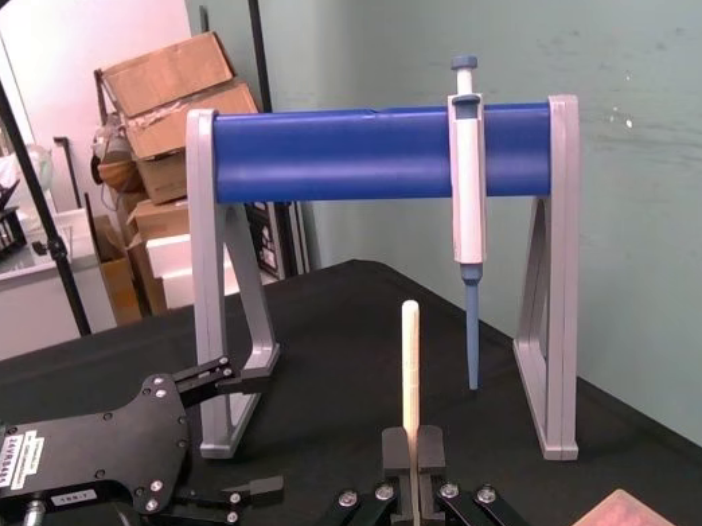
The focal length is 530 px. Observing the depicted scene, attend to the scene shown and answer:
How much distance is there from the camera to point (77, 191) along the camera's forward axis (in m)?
2.307

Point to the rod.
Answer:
[409,376]

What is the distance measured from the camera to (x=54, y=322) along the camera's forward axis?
110.5cm

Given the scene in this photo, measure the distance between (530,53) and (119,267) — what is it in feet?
5.622

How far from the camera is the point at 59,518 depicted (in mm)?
414

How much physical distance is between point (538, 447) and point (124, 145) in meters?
1.821

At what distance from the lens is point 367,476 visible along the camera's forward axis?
41.8cm

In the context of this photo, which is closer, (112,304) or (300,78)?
(112,304)

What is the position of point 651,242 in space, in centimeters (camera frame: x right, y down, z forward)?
(40.8, -2.7, 69.4)

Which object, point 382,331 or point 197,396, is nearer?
point 197,396

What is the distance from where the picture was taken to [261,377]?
347 millimetres

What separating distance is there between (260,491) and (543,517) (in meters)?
0.207

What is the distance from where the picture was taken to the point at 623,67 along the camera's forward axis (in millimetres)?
662

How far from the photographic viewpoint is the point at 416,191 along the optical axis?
0.400 m

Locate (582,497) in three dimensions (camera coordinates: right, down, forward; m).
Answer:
(0.170, 0.172, 0.380)

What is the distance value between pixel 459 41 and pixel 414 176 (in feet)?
2.040

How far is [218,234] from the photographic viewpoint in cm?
42.3

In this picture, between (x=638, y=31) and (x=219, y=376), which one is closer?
(x=219, y=376)
